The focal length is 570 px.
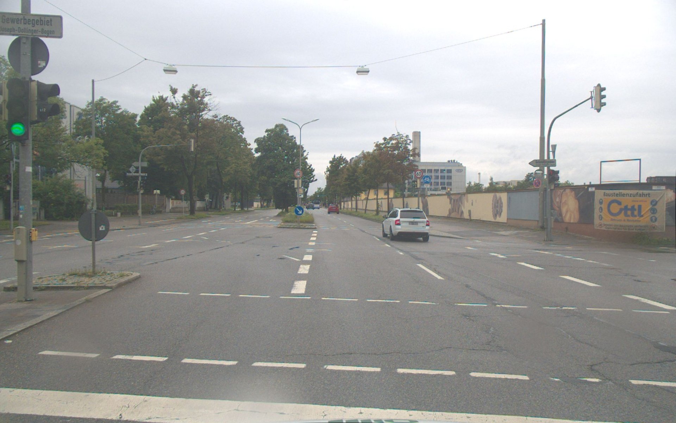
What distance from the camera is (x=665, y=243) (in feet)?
81.0

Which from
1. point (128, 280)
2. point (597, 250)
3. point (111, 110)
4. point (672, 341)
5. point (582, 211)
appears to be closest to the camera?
point (672, 341)

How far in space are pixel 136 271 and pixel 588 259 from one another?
13209 millimetres

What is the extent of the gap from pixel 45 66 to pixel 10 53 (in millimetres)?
525

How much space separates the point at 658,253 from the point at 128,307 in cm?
1852

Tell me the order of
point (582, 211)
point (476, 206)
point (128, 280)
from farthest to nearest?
point (476, 206) > point (582, 211) > point (128, 280)

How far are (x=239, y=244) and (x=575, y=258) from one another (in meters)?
11.7

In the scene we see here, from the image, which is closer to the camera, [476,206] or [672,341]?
[672,341]

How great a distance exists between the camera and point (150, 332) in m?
6.74

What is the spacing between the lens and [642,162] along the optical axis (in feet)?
82.9

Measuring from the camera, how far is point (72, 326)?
6.91 metres

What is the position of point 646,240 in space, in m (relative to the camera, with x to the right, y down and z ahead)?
(13.24, 1.37, 24.81)

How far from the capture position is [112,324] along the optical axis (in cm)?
709

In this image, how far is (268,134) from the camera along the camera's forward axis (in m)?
74.6

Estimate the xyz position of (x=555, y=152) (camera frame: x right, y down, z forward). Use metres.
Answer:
(9.74, -2.45, 26.09)

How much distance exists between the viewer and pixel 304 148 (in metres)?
75.5

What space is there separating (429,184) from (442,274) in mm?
27111

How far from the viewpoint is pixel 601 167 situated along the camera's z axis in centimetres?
2673

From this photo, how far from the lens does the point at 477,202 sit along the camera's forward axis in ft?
148

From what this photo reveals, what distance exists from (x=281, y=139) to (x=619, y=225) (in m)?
51.4

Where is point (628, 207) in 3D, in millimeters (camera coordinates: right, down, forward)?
(12761, -47, 25490)

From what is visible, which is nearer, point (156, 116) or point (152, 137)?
point (152, 137)

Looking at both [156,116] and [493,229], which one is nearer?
[493,229]
